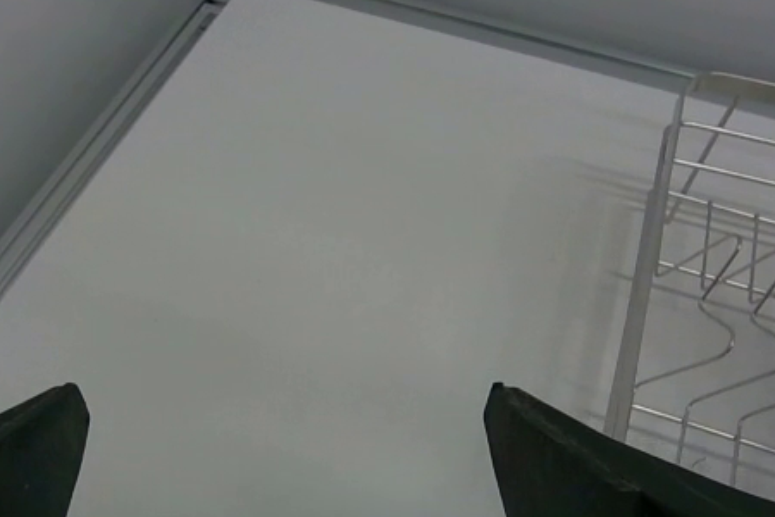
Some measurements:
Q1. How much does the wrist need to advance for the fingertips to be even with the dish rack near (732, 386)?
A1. approximately 153 millimetres

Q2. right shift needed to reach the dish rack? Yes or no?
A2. yes

